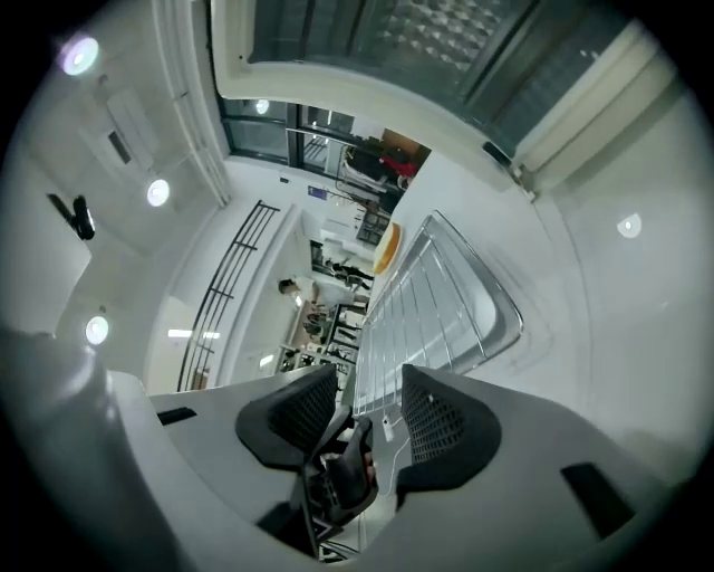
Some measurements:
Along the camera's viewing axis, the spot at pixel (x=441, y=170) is 29cm out.
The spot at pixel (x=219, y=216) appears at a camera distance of 337cm.
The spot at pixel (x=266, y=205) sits 383cm from the camera.
